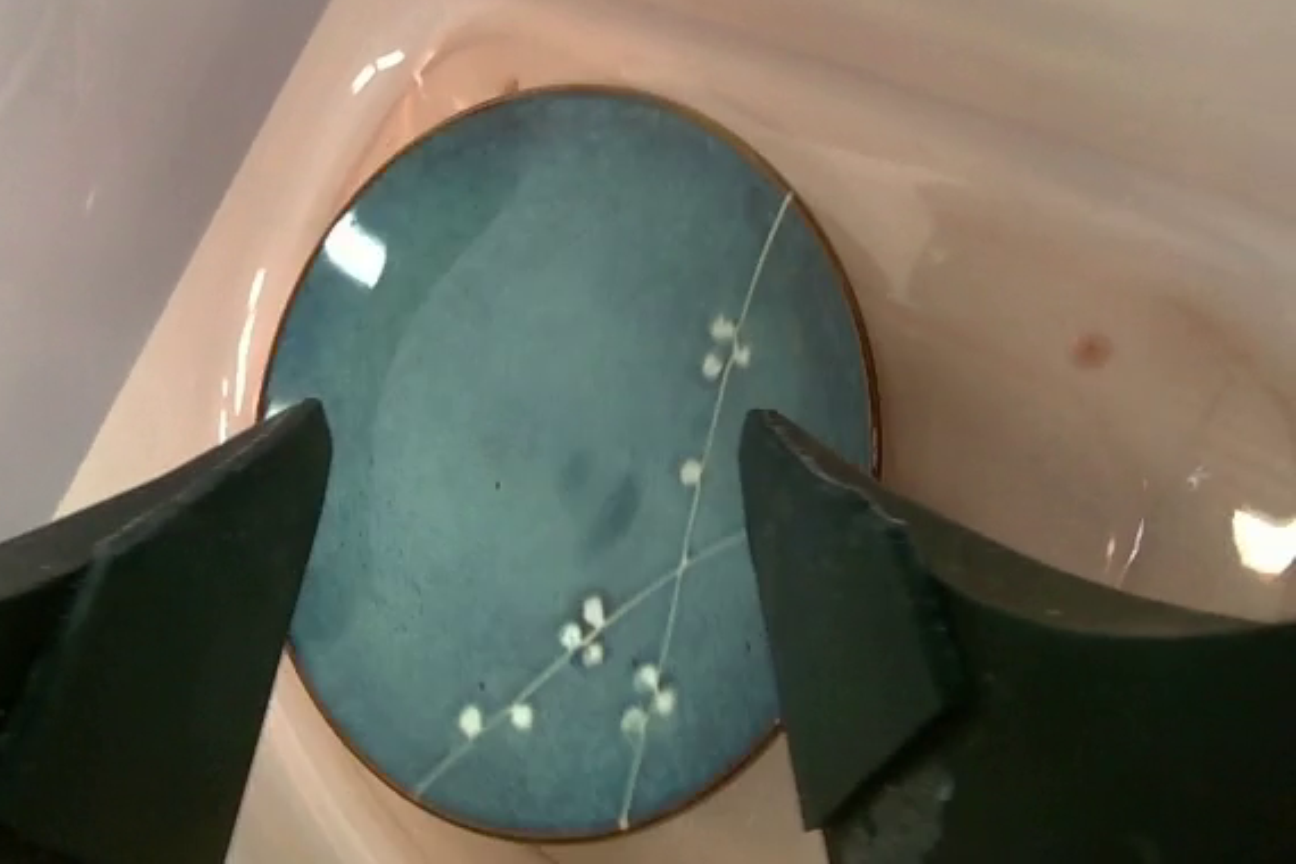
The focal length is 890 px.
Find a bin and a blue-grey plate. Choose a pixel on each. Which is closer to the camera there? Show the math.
Bin: pixel (137, 69), depth ~ 34.4 cm
Blue-grey plate: pixel (569, 455), depth ~ 23.3 cm
Comparison: 23.3 < 34.4
Answer: blue-grey plate
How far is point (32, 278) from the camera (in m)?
0.352
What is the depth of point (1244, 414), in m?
0.184
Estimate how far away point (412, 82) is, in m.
0.351
